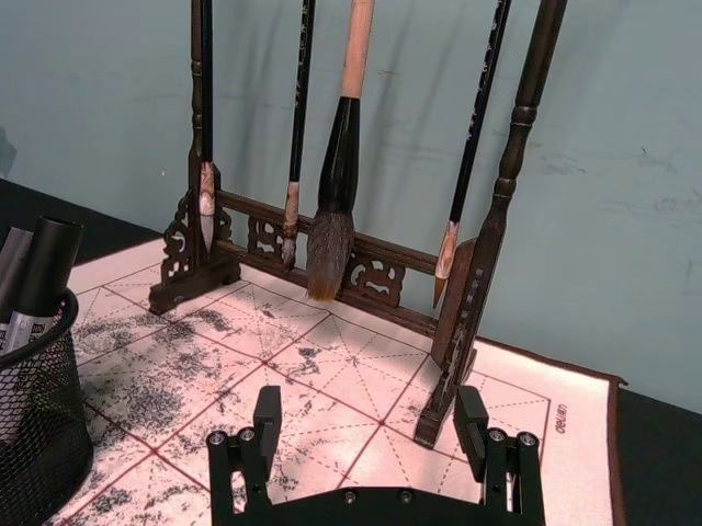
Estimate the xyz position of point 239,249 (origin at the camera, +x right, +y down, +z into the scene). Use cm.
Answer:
(-9.4, -1.2, 37.5)

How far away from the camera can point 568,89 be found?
323 millimetres

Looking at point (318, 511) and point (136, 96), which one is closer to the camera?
point (318, 511)

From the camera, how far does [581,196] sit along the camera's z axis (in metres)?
0.341

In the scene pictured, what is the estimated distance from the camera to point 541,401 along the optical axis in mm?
327

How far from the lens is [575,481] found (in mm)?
261

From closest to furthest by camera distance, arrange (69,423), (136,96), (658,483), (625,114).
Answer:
(69,423) < (658,483) < (625,114) < (136,96)

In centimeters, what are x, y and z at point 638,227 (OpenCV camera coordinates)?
(22.4, -2.8, 33.0)

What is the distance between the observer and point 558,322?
1.230ft

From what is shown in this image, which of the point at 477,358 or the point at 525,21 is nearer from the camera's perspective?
the point at 525,21

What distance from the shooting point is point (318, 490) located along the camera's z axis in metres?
0.238

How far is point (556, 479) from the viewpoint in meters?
0.261

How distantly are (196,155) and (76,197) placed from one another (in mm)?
358

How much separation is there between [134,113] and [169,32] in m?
0.110

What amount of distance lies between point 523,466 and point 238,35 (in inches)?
17.65

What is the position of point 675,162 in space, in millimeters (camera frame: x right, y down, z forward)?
(236, -73, 309)

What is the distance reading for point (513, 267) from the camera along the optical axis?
1.240 ft

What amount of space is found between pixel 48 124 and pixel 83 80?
0.330 feet

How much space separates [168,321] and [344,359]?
0.505ft

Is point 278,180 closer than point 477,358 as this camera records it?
No

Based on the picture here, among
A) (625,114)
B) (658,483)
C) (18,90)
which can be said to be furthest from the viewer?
(18,90)

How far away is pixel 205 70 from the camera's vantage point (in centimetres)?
32.3

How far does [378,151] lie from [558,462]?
0.285 m
